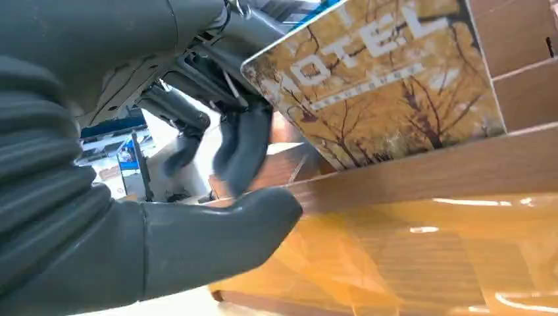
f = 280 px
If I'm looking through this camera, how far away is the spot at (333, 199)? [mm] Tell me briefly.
118 millimetres from the camera.
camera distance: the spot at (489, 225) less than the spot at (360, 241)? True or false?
true
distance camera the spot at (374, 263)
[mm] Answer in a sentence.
That's 113 millimetres.
